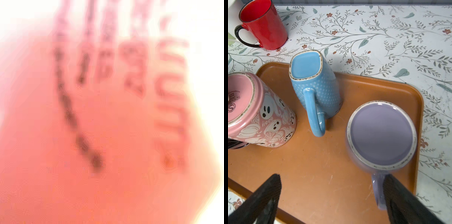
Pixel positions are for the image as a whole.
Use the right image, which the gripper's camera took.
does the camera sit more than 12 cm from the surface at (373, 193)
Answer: Yes
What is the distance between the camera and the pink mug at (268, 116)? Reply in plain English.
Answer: Relative to the camera, the pink mug at (268, 116) sits at a depth of 17.1 cm.
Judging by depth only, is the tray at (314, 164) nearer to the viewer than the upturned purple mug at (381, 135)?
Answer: No
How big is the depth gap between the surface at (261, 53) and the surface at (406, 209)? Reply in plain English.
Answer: In this image, the surface at (261, 53) is behind the surface at (406, 209) by roughly 28.0 cm.
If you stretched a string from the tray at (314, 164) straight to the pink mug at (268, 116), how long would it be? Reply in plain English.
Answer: A straight line from the tray at (314, 164) to the pink mug at (268, 116) would be 11.3 cm long.
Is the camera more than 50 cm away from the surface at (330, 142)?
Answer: No
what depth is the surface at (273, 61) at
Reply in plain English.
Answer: The depth of the surface at (273, 61) is 31.7 cm.
